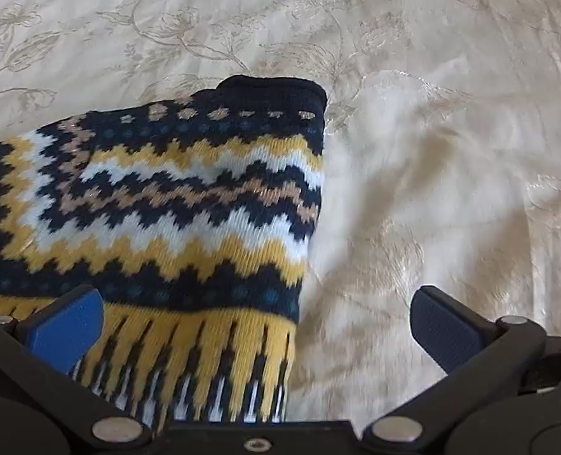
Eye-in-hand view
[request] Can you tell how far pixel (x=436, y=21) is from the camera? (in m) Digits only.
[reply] 0.336
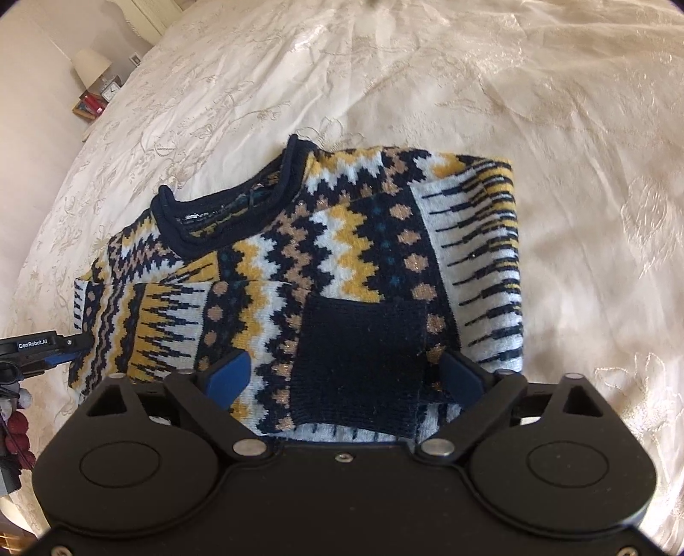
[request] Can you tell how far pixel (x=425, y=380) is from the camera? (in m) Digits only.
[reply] 0.141
